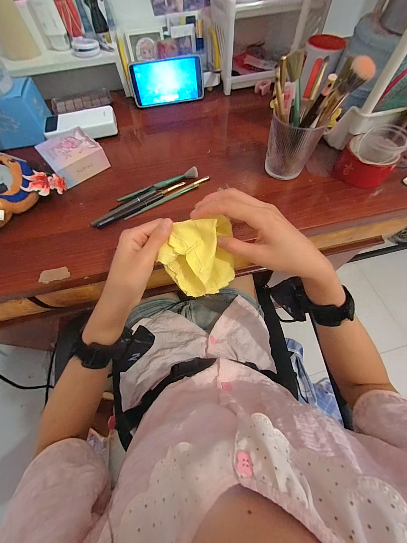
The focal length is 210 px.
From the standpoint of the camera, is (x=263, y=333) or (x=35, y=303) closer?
(x=35, y=303)

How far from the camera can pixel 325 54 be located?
1.427 ft

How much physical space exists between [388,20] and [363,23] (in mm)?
37

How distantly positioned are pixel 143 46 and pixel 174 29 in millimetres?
84

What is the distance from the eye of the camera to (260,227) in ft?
0.725

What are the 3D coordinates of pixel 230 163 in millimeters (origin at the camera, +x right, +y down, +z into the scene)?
(54, -217, 425)

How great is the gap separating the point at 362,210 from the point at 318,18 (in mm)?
455

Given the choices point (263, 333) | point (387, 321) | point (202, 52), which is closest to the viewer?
point (263, 333)

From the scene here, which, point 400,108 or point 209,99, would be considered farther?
point 209,99

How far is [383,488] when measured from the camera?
5.45 inches

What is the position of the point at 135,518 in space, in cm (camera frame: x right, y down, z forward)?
(-5.1, 18.5, 15.8)

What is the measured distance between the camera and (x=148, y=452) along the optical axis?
0.722 feet

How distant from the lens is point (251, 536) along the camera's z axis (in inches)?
5.90

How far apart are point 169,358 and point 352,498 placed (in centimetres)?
32.1

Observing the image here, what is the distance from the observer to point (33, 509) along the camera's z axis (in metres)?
0.196

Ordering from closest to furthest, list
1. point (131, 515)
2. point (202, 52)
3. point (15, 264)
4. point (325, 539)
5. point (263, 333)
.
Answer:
point (325, 539)
point (131, 515)
point (15, 264)
point (263, 333)
point (202, 52)

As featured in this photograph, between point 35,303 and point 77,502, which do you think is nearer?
point 77,502

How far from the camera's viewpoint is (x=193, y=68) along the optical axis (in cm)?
48.5

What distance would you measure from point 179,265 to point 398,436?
292 millimetres

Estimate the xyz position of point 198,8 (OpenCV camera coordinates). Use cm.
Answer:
(-1.2, -62.5, 50.1)

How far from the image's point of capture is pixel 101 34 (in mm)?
481

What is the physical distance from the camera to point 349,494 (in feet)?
0.468
